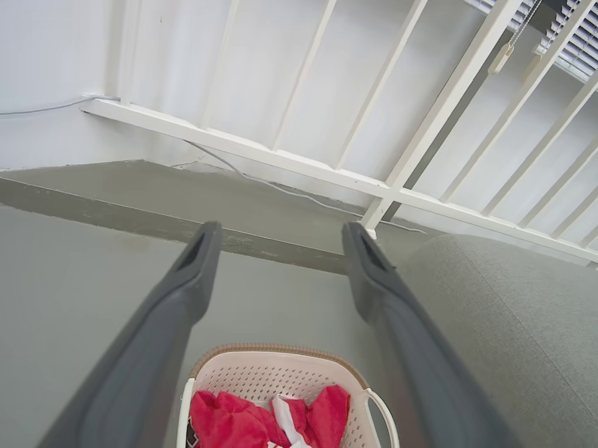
Give the depth of the basket at <271, 376> relative to the camera. Use mm.
Roughly 512 mm

Is the surface at <443, 133> nearer to the camera than the surface at <122, 241>, or the other way round?
The surface at <122, 241>

hey which is further back, the surface at <271, 188> or the surface at <25, 323>
The surface at <271, 188>

From the camera's point of view, is the surface at <367, 254> more than 200 mm away? (Y/N)
N

Taking 1000 mm as the threshold, is the surface at <115, 244> beyond it from the camera? (Y/N)
N

how far the basket at <271, 376> from the surface at <25, 323>
Use mm.
Roughly 430 mm

Distance of the surface at <473, 101> from the lens? Use mm.
Roughly 1021 mm

